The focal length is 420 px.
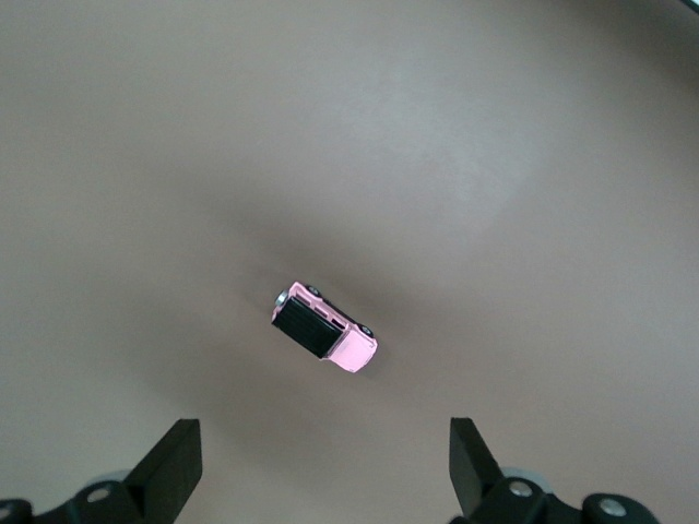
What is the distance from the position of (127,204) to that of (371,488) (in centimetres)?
48.0

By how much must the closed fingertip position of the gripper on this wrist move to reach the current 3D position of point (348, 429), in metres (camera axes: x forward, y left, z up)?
(0.385, -0.005, -0.150)

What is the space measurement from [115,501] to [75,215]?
51.4 cm

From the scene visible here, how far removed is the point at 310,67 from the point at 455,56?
0.16 meters

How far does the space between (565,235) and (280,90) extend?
365mm

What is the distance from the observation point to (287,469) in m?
0.57

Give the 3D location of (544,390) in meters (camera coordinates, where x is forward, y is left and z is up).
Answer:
(0.524, -0.239, -0.154)

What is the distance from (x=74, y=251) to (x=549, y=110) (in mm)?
587

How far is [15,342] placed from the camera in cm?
55.2

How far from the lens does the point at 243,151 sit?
0.49 m

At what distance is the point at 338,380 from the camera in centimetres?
53.8

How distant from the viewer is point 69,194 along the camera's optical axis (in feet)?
1.67

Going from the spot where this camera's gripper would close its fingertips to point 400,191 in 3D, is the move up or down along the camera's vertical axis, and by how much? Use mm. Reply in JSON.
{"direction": "up", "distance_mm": 149}

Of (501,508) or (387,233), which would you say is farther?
(387,233)

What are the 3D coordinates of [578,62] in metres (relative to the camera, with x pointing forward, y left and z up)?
(0.451, -0.242, 0.220)

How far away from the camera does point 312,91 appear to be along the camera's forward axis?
0.47 meters

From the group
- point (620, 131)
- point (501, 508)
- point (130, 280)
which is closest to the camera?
point (501, 508)

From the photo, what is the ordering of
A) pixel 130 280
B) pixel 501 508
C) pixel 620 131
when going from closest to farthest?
1. pixel 501 508
2. pixel 620 131
3. pixel 130 280

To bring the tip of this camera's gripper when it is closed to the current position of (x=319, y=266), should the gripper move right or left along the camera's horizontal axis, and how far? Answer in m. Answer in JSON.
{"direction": "left", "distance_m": 0.030}

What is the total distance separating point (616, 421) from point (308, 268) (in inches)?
16.97

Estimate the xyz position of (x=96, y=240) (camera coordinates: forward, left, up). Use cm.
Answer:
(51.9, 31.7, 3.2)

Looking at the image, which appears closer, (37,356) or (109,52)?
(109,52)

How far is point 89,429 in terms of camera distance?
1.876 feet

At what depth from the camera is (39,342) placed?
0.55m

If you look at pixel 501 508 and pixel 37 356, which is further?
pixel 37 356

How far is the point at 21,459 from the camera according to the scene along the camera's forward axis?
0.59m

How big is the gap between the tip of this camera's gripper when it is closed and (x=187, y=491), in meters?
0.05
